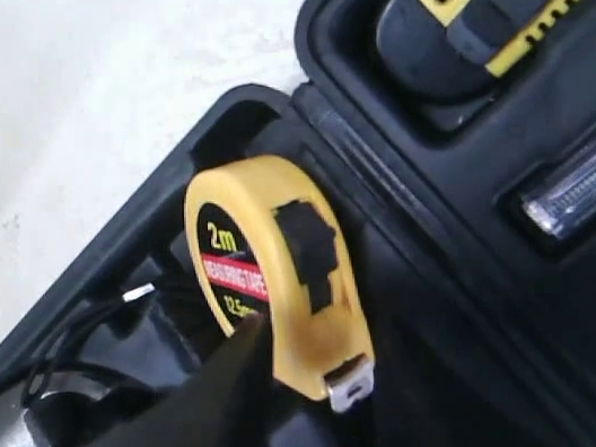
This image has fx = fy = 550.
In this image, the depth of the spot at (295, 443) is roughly 163 mm.
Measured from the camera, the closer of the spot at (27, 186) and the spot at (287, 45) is the spot at (287, 45).
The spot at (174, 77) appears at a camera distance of 190 mm.
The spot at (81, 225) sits 209 mm from the camera.
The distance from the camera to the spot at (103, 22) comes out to 199 mm.
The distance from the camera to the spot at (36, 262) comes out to 218 mm.
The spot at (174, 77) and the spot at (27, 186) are 76 mm apart.
